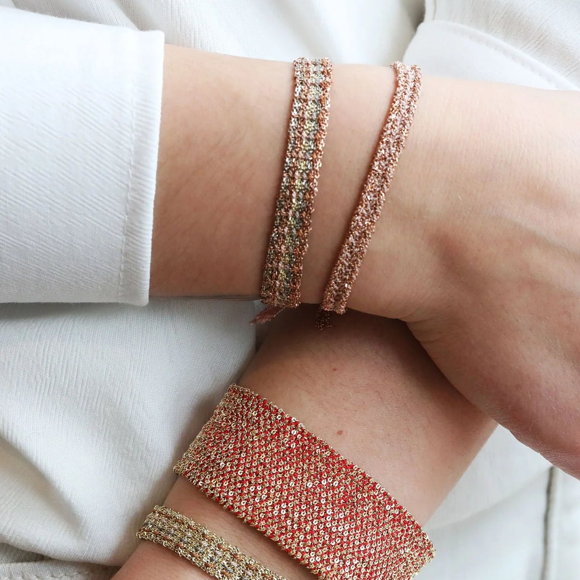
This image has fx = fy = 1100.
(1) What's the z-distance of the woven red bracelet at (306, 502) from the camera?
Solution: 241 millimeters.
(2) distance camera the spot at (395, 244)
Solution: 241 millimeters.
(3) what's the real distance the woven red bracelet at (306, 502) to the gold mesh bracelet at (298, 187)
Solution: 69 millimeters.
